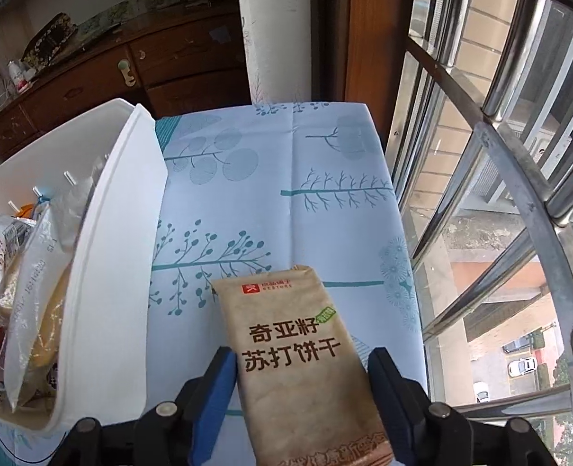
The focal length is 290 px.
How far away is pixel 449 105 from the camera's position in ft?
1.51

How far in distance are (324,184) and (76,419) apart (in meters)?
0.23

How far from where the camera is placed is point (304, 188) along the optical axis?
237 millimetres

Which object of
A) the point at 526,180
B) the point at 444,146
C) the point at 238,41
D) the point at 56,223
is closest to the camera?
the point at 56,223

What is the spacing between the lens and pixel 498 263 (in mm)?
196

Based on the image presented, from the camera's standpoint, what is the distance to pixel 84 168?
247 mm

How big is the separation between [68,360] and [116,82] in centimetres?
86.1

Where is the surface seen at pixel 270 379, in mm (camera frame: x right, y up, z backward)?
(-7, -58, -106)

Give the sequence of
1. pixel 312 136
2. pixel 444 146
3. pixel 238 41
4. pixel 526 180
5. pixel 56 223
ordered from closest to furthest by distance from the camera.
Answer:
1. pixel 56 223
2. pixel 526 180
3. pixel 312 136
4. pixel 444 146
5. pixel 238 41

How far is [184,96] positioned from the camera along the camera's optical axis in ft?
2.40

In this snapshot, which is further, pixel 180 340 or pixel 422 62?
pixel 422 62

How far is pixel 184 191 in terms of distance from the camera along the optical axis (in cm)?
24.9

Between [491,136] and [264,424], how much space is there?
0.26 metres

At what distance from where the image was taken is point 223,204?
235 millimetres

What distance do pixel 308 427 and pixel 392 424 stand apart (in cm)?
3.3

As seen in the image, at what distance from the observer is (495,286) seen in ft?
0.68

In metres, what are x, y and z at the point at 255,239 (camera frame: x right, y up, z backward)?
(-0.023, -0.004, -0.213)

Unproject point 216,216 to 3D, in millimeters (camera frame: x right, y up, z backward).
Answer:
(-56, 14, -229)

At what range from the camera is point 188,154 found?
280 mm

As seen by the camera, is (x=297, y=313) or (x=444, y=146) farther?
(x=444, y=146)

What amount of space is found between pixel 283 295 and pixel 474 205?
0.97 metres

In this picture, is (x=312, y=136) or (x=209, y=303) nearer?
(x=209, y=303)

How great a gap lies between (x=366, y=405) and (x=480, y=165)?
0.854 feet
